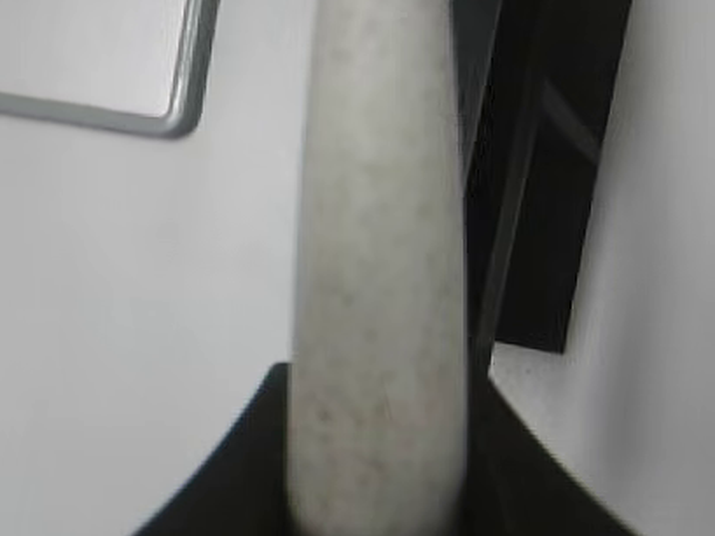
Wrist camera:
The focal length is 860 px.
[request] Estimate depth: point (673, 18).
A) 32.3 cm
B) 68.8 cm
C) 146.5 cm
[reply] A) 32.3 cm
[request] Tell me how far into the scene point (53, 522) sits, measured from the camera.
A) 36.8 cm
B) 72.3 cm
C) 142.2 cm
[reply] A) 36.8 cm
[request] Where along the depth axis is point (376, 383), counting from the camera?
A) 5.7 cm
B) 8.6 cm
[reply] B) 8.6 cm
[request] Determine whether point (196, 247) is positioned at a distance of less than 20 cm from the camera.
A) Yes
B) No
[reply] B) No
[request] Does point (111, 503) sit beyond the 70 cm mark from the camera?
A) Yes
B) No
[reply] B) No
